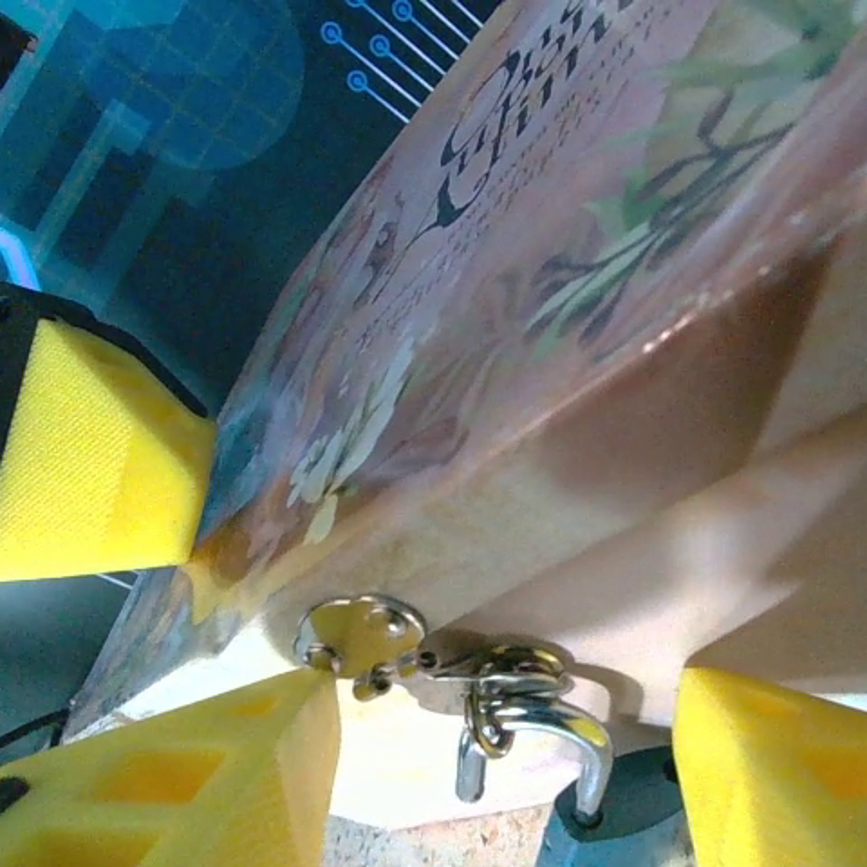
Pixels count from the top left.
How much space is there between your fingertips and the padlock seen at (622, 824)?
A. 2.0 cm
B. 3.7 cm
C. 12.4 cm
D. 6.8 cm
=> B. 3.7 cm
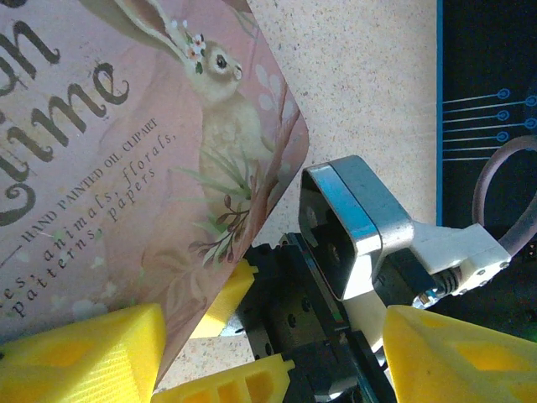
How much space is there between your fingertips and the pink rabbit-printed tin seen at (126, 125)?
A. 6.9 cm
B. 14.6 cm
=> A. 6.9 cm
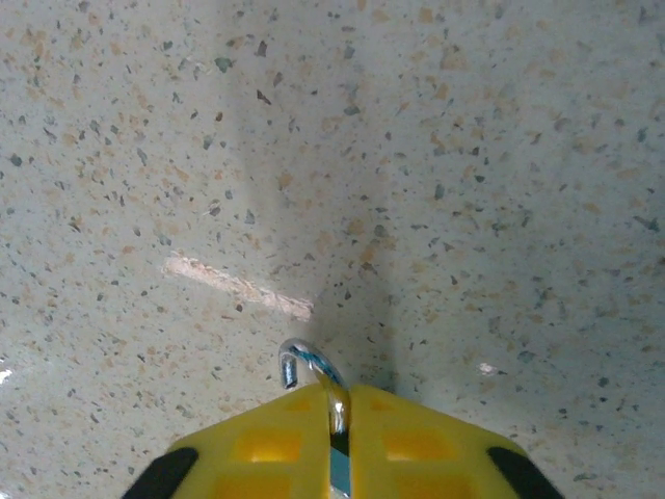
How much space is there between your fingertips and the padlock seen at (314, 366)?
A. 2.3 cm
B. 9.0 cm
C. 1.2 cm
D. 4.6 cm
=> C. 1.2 cm
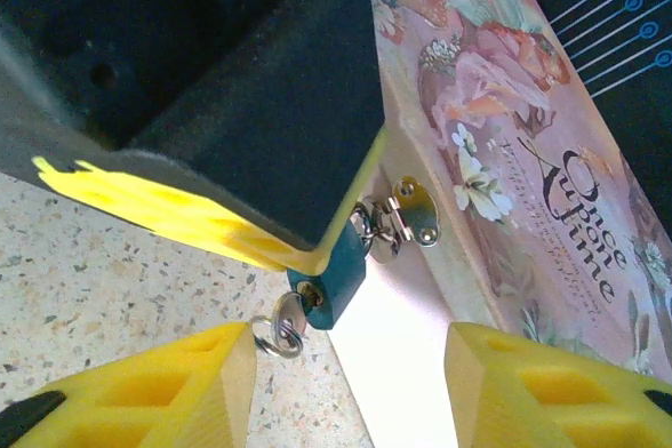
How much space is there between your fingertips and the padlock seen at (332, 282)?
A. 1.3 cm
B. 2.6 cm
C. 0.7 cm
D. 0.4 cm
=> B. 2.6 cm
